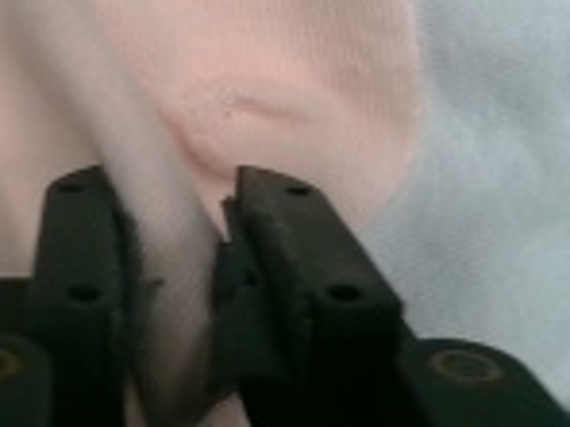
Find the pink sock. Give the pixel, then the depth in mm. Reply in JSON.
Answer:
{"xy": [121, 25], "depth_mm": 93}

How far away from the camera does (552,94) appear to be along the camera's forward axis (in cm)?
11.7

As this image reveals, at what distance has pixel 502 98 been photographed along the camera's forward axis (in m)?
0.117

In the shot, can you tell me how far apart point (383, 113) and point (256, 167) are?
0.055 feet

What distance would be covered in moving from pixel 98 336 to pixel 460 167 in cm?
6.4

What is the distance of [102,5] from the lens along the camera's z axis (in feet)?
0.302

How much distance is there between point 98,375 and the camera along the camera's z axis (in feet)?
0.232

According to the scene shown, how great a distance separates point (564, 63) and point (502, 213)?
21 millimetres

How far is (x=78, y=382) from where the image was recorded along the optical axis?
70 millimetres

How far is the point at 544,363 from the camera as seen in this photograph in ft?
0.408

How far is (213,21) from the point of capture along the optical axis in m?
0.096

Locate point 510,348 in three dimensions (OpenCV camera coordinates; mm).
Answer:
(30, 18, 123)

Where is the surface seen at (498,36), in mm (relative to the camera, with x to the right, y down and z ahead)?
(26, -23, 114)

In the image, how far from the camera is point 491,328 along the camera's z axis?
0.402ft
